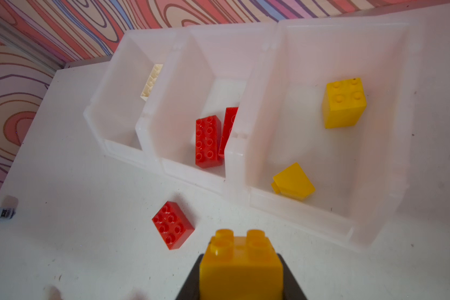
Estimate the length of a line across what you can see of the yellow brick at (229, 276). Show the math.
Real span ≈ 3.3 cm
Edges: (199, 276), (282, 276)
Span in the image = 282 - 199 = 83 px
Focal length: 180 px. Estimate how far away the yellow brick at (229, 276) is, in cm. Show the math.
Distance from the camera = focal length * real span / span in the image = 180 * 3.3 / 83 = 7.2 cm
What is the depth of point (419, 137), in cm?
18.9
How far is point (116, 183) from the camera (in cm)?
31.1
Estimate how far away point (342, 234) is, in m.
0.155
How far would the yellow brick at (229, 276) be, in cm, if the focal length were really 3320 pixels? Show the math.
Distance from the camera = focal length * real span / span in the image = 3320 * 3.3 / 83 = 132.0 cm
